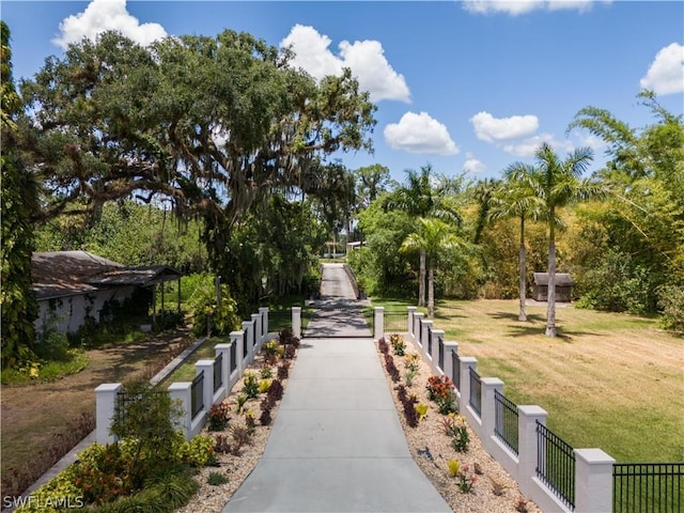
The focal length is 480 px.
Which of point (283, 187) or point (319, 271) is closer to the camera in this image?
point (283, 187)

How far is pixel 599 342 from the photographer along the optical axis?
18.5 meters

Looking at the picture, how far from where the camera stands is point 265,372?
13195mm

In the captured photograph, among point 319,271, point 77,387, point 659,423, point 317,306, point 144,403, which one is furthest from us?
point 319,271

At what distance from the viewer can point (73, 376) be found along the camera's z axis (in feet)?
45.9

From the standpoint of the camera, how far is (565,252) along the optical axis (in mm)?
31719

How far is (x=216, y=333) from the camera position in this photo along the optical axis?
2000 centimetres

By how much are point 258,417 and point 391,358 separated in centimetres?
569

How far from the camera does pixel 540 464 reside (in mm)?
6980

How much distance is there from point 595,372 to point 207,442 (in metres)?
11.4

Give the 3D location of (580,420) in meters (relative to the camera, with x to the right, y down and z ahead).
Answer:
(5.06, 3.48, 10.14)

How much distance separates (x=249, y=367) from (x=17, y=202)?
315 inches

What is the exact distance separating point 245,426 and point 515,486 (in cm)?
521

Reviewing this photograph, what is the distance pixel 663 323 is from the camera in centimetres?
2209

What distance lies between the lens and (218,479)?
7.29 meters

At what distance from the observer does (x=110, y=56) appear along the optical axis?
647 inches

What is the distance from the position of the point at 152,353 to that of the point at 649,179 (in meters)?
26.0

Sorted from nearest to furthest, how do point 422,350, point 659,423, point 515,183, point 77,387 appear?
point 659,423
point 77,387
point 422,350
point 515,183

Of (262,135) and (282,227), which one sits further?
(282,227)

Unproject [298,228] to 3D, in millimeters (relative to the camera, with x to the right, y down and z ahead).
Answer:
(-2405, -1574, 26594)

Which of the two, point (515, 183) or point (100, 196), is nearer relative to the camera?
point (100, 196)

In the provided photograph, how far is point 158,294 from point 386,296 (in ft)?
49.5

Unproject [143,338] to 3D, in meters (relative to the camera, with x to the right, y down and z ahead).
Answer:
(-8.29, 3.42, 20.02)
